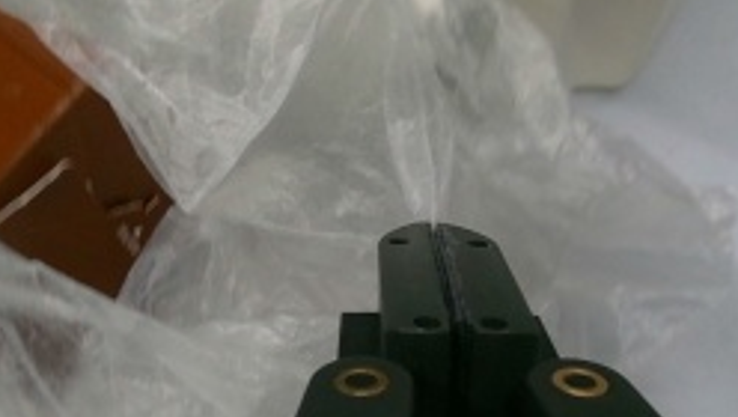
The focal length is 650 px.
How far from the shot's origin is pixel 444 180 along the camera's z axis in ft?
0.399

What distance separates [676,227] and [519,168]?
0.032 m

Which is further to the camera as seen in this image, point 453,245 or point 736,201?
point 736,201

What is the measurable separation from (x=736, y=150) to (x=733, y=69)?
0.078ft

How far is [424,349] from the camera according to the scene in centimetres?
7.6

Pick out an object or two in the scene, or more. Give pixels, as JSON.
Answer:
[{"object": "bag", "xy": [343, 90]}]

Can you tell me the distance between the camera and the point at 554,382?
0.226ft

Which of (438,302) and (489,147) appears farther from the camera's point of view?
(489,147)

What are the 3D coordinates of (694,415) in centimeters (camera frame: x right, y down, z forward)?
(5.9, 3.7, 11.3)

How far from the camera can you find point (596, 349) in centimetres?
10.6

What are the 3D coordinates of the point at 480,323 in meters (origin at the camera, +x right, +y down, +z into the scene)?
(0.014, 0.014, 0.078)

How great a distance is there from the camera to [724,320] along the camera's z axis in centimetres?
12.2

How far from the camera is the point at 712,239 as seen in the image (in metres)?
0.129

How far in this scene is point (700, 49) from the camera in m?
0.157

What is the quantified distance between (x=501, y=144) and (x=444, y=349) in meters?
0.058

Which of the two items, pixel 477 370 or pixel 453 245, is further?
pixel 453 245

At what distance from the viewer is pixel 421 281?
8.8 cm
